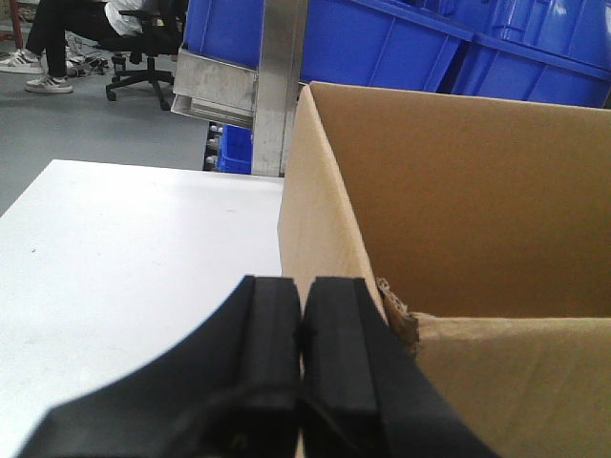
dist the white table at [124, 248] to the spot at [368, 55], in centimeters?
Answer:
approx. 49.6 centimeters
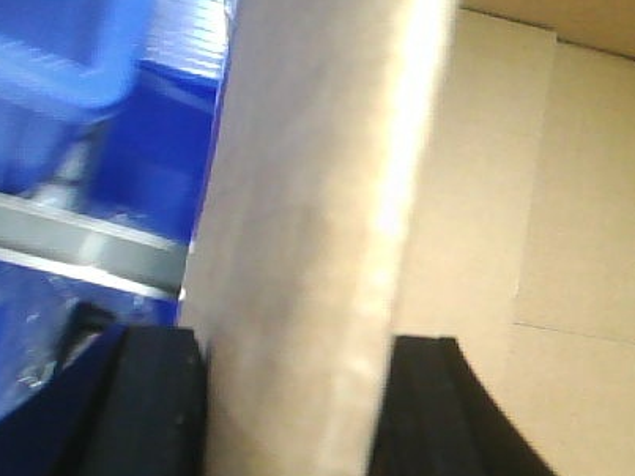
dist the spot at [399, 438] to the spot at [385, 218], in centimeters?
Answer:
approx. 2.9 centimeters
